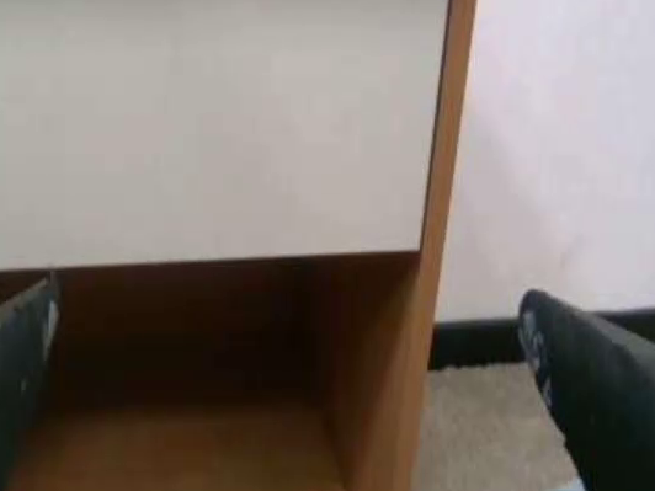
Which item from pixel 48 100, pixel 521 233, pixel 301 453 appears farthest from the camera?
pixel 521 233

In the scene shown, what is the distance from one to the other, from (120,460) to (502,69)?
0.489 m

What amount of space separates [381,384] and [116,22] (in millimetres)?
257

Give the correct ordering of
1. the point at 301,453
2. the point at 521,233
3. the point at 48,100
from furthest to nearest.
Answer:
the point at 521,233 > the point at 301,453 > the point at 48,100

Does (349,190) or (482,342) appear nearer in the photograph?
(349,190)

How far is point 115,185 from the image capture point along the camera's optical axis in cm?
28.2

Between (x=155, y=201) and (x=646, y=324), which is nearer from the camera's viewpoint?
(x=155, y=201)

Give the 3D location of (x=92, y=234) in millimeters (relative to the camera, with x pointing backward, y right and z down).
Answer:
(-287, -117, -5)

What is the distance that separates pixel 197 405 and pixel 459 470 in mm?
306

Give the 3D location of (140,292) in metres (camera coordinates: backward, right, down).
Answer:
(-0.649, -0.209, 0.038)

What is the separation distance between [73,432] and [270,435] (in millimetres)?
189

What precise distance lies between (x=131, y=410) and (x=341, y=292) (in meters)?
0.235

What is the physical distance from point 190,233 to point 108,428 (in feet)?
1.042

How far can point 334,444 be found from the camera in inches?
22.15

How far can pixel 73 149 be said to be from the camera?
0.893 ft

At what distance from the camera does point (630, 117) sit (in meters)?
0.722

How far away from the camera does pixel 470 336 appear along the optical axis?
76.6 centimetres

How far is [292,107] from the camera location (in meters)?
0.293

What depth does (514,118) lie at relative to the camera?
0.690 m

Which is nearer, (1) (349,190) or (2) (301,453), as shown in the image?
(1) (349,190)

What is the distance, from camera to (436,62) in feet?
1.002

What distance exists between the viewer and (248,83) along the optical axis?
283 mm

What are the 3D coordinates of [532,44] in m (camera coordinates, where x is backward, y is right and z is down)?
(-0.669, 0.208, -0.155)
